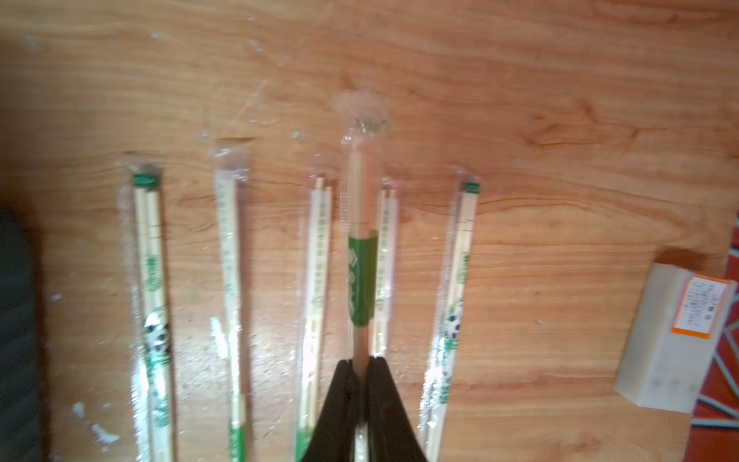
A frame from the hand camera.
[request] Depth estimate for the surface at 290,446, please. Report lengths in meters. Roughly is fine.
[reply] 0.18 meters
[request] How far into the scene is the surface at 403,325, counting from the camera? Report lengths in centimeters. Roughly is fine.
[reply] 18 centimeters
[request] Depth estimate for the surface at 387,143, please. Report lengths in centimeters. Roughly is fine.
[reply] 16 centimeters
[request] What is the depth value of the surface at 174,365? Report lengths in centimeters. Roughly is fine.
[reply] 16 centimeters
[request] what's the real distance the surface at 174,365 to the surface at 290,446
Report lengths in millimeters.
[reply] 94 millimeters
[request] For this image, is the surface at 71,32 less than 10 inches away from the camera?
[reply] yes
